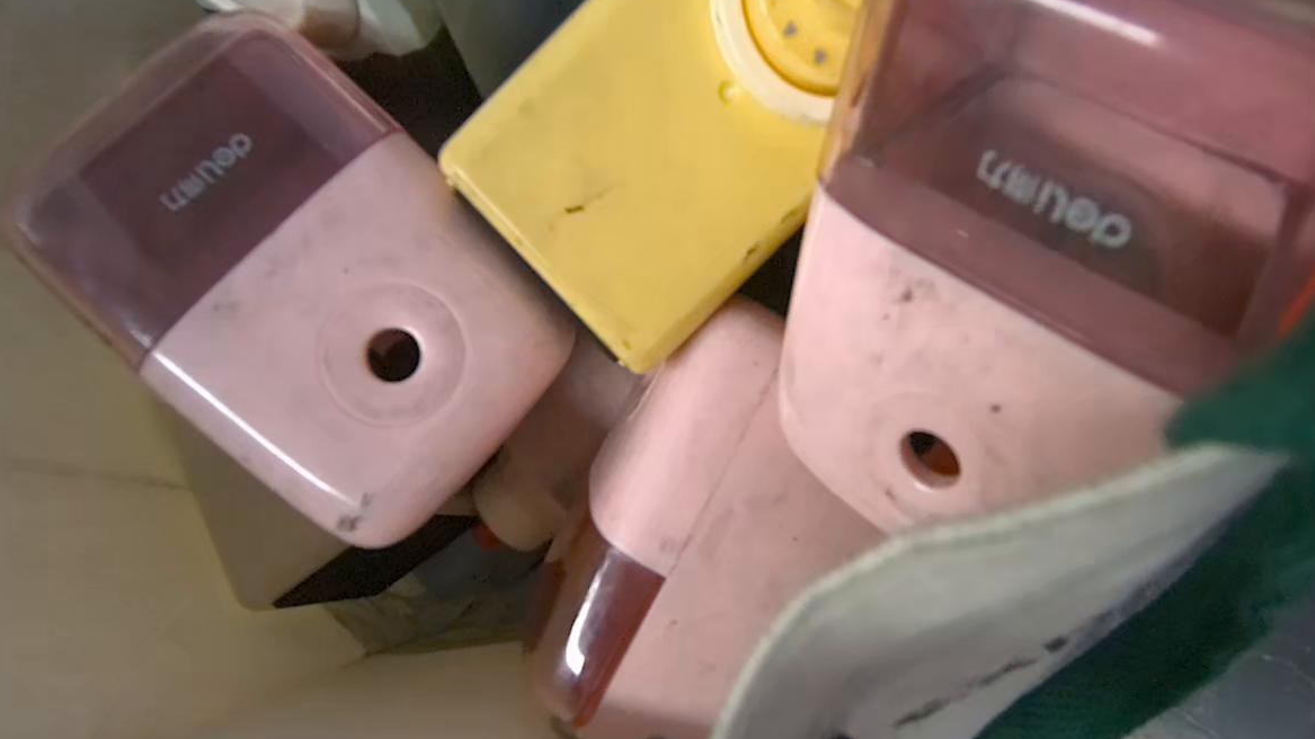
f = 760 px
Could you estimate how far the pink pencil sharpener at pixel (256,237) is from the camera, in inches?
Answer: 5 inches
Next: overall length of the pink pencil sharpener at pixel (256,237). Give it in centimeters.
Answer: 8 centimeters
